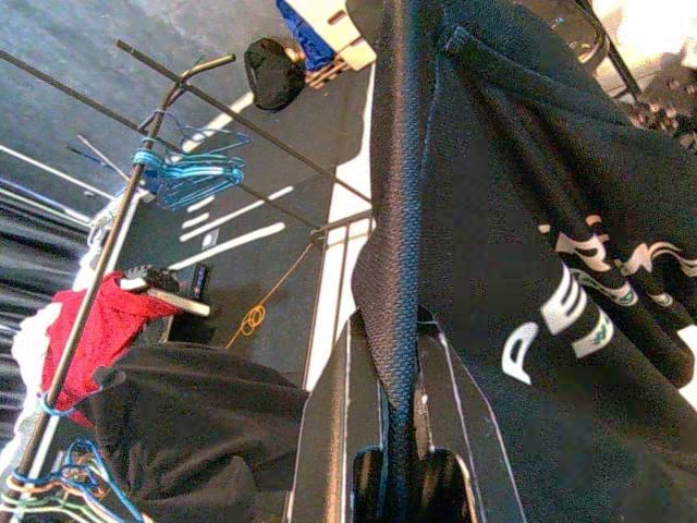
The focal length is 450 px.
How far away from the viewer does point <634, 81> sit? 43.1 in.
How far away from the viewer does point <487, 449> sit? 2.5 in.
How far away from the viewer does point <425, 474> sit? 2.6 in.
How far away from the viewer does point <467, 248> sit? 4.9 in.
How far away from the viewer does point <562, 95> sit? 5.7 in.
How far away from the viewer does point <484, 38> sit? 4.8 in.
